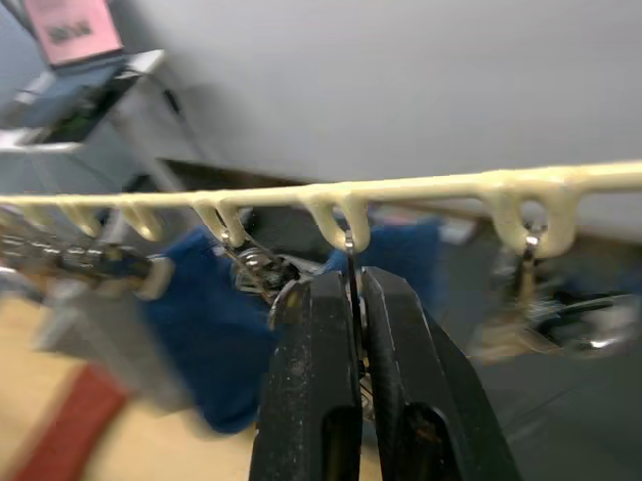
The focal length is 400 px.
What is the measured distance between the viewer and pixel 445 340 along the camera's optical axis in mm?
70

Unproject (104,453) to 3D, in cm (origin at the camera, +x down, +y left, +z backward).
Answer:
(20.1, 20.3, -37.3)

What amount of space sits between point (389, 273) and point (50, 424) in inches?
18.25

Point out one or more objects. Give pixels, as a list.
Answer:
- metal clip [351, 289]

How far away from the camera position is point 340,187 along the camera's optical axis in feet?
0.317

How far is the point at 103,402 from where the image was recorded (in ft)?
1.298

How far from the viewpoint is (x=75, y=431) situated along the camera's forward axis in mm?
385

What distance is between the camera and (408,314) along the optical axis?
0.243 feet

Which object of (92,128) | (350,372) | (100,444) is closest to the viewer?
(350,372)

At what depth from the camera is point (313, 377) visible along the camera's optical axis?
0.062 m

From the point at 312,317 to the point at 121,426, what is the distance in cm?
40.3

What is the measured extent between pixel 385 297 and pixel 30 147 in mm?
1110

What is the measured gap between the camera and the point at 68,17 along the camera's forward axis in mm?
1122

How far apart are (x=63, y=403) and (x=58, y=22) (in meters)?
1.188

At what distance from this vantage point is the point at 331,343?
0.068 metres

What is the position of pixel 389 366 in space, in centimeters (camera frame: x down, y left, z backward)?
(2.1, -1.1, -6.6)

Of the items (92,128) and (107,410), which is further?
(92,128)

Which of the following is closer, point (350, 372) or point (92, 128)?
point (350, 372)
